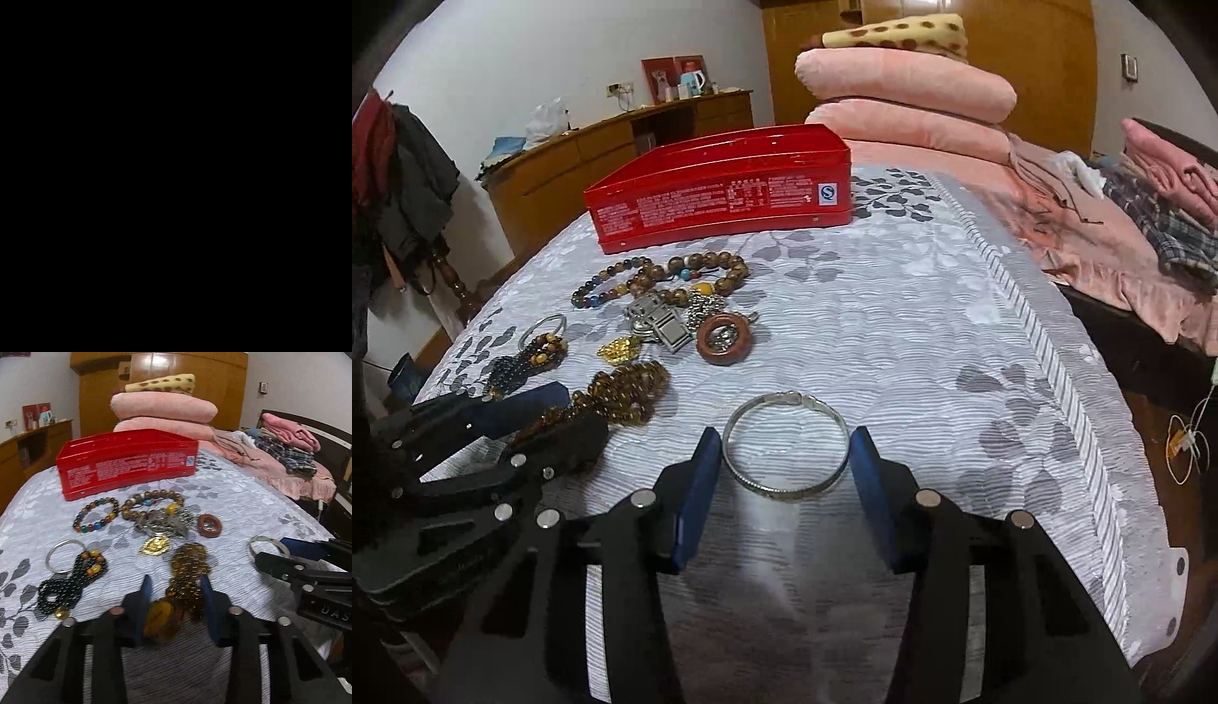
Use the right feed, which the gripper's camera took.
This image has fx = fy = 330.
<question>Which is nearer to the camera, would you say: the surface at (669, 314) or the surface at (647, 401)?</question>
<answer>The surface at (647, 401)</answer>
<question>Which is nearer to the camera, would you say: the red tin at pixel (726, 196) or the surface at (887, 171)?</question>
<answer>The red tin at pixel (726, 196)</answer>
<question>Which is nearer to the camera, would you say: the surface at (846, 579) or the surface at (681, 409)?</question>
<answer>The surface at (846, 579)</answer>
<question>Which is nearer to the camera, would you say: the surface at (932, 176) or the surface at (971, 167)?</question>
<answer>The surface at (932, 176)</answer>
